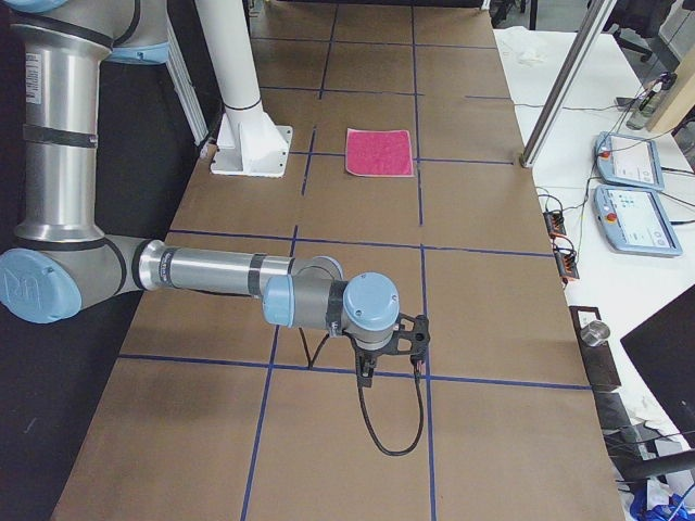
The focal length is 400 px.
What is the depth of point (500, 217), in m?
1.304
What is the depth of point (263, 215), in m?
1.306
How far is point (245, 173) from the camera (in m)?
1.402
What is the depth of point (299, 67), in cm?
180.0
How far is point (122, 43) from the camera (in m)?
0.630
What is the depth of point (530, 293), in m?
1.142
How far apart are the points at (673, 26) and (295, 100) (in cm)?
349.2
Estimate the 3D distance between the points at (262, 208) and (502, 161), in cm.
87.3
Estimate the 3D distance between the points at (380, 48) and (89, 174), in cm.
165.8
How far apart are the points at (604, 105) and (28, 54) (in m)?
2.081
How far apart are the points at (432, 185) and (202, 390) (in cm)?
95.8
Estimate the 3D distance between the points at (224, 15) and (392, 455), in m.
1.161
